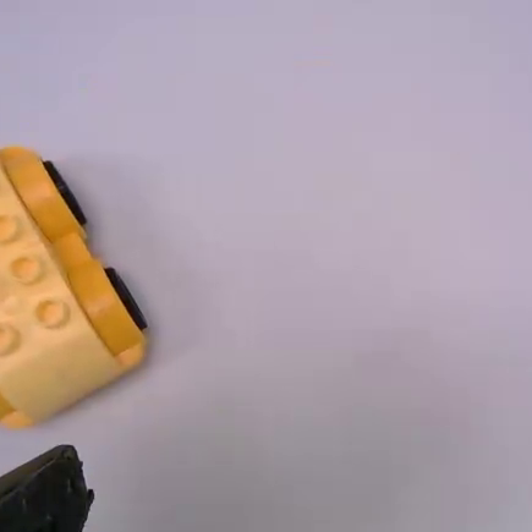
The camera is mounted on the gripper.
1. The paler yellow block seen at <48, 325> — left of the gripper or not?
yes
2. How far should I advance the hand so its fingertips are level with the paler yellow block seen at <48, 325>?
5.9 centimeters
